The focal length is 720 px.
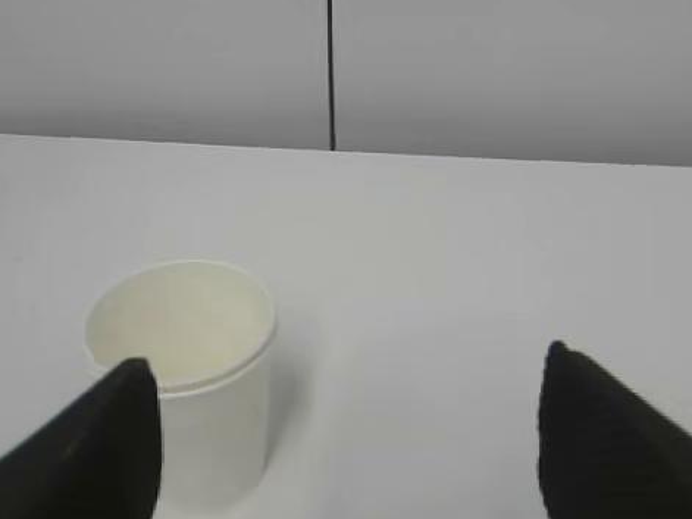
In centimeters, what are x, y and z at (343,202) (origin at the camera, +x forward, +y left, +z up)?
(51.2, 0.2, 4.1)

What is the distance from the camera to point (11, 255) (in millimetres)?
463

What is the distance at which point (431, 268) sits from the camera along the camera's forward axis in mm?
447

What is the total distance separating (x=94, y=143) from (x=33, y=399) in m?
0.275

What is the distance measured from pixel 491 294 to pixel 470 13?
231 mm

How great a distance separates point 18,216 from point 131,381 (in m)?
0.437

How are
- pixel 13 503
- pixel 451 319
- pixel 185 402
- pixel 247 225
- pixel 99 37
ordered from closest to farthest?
pixel 13 503 < pixel 185 402 < pixel 451 319 < pixel 247 225 < pixel 99 37

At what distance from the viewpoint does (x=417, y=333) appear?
1.313ft

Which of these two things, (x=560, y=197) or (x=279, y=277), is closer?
(x=279, y=277)

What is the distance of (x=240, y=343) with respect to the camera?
312 mm

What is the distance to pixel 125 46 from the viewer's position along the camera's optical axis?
569mm

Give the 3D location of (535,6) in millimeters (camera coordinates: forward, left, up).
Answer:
(530, -140, 187)

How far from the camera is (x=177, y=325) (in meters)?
0.317

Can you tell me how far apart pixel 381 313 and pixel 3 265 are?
0.238 metres

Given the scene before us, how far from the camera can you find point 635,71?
557 mm

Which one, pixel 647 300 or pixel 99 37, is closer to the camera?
pixel 647 300

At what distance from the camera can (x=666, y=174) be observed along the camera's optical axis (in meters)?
0.537

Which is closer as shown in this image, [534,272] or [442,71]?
[534,272]

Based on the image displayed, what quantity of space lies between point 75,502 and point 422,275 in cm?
36.4

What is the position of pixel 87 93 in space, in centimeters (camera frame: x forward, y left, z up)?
(59.6, 21.2, 13.7)

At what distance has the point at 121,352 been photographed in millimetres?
293

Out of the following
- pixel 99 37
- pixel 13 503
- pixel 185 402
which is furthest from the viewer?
pixel 99 37
